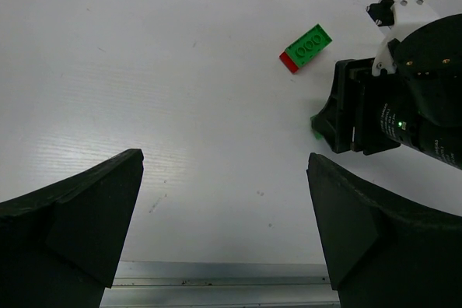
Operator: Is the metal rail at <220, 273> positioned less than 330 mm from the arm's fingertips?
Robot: yes
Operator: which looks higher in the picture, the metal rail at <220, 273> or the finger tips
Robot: the finger tips
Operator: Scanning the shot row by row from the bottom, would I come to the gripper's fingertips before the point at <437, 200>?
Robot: no
